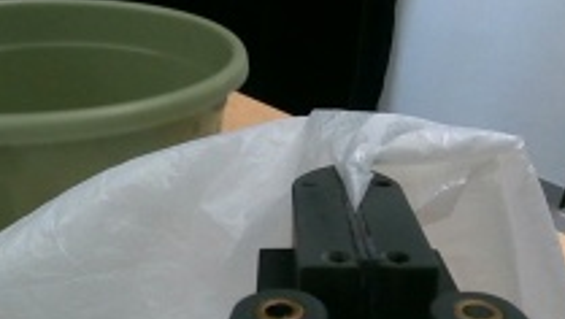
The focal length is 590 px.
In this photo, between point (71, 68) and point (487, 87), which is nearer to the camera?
point (71, 68)

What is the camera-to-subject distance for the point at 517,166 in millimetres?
147

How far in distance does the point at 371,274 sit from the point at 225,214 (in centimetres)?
8.3

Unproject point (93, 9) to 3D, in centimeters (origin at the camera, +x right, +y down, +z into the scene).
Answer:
(-13.0, -10.3, 41.0)

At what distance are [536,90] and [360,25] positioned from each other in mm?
596

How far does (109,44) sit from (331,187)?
13.35 inches

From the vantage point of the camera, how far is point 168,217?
6.17 inches

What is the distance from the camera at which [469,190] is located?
5.81 inches

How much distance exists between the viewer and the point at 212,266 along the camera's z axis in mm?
150

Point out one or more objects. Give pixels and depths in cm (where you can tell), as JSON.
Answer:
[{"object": "bucket", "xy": [9, 109]}, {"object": "bag", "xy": [128, 277], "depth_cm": 15.0}]

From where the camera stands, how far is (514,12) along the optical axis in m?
1.756

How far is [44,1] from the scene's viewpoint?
1.330 ft

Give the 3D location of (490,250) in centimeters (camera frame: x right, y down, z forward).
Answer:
(5.1, 2.2, 14.3)

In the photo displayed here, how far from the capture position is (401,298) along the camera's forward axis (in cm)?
7.8

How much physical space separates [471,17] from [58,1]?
5.437 ft

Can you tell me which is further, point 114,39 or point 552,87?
point 552,87

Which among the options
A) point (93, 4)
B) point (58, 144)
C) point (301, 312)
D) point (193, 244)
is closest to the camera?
point (301, 312)

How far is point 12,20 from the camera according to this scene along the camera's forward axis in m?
0.399
